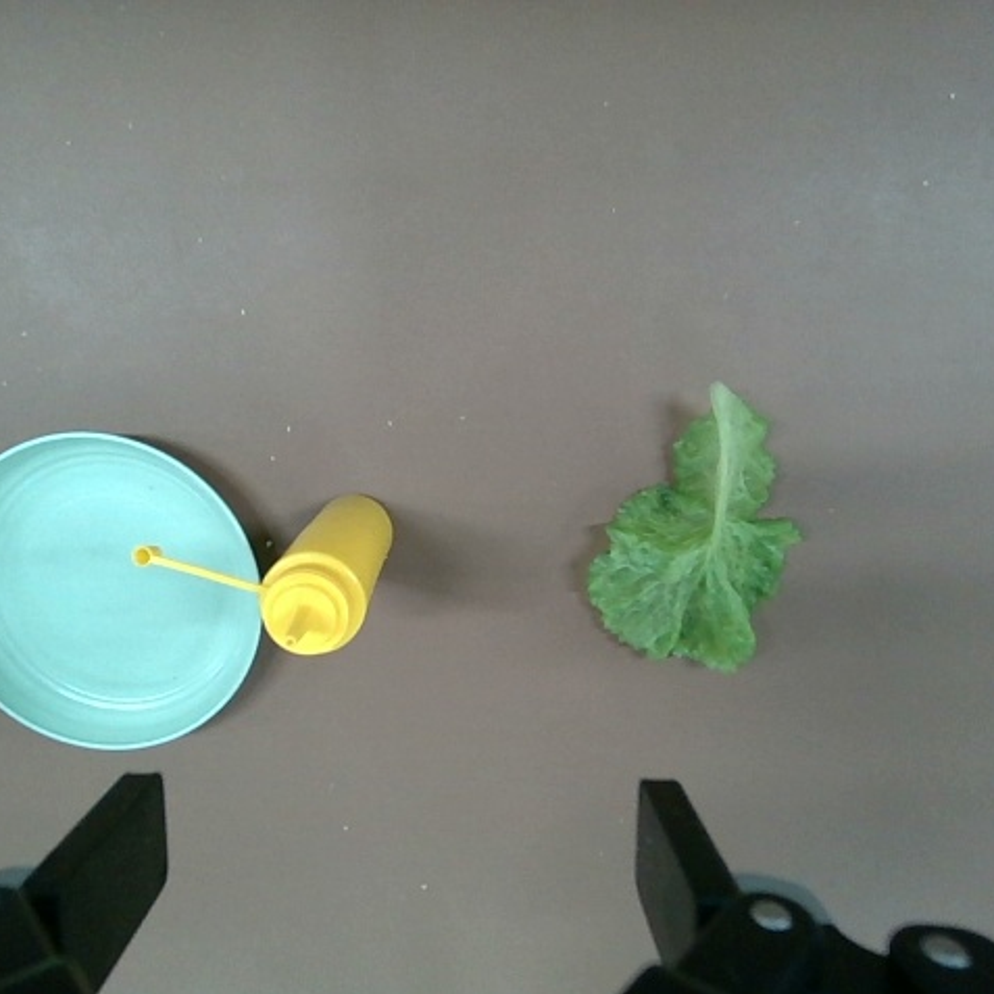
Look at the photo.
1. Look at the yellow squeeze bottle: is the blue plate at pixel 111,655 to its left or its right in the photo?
left
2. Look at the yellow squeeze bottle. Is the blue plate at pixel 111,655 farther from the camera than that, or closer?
farther
